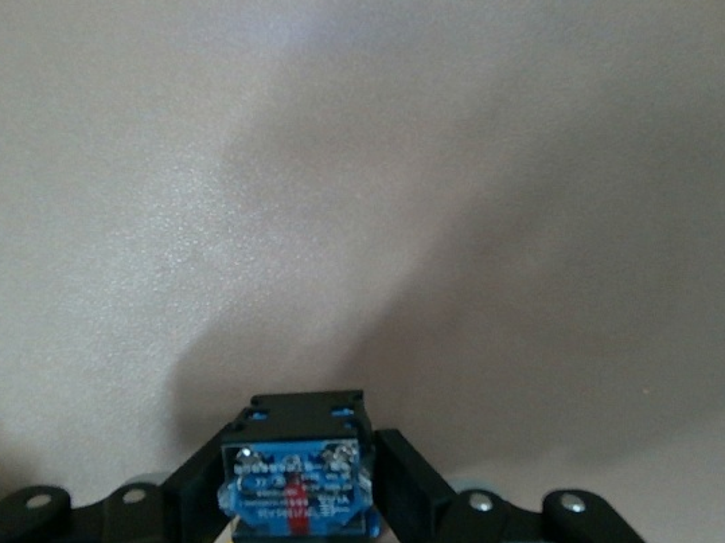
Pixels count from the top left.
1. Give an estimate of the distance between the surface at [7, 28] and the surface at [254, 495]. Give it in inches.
5 inches
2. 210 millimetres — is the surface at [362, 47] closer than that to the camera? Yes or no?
yes
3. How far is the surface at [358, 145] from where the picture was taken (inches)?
5 inches
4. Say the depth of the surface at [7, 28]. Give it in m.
0.13 metres
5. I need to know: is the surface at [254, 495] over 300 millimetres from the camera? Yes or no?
no
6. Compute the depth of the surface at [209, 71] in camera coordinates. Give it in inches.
5 inches
